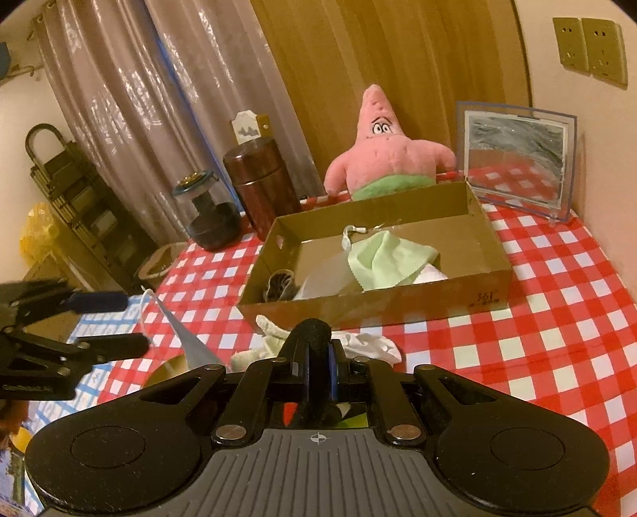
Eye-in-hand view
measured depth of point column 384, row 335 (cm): 35
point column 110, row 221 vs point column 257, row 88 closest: point column 257, row 88
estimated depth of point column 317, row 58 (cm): 46
